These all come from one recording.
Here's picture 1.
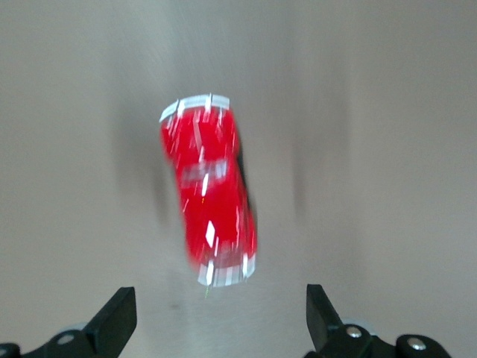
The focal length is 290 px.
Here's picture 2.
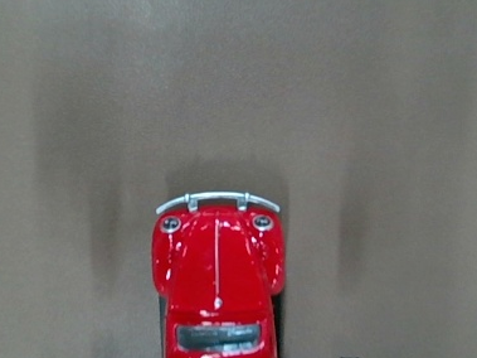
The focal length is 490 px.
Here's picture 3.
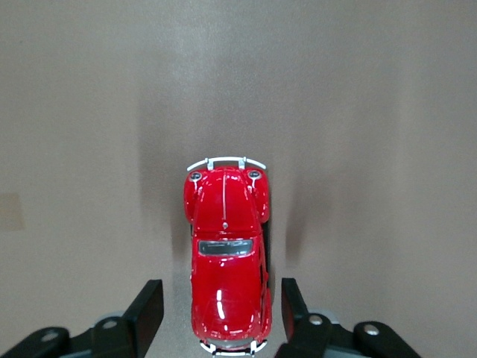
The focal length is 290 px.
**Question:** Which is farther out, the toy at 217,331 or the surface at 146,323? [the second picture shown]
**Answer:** surface at 146,323

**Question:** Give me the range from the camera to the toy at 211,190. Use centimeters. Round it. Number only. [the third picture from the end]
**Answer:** 17

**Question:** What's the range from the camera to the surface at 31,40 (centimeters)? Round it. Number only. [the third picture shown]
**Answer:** 16

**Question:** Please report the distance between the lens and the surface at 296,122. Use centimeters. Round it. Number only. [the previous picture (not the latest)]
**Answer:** 18

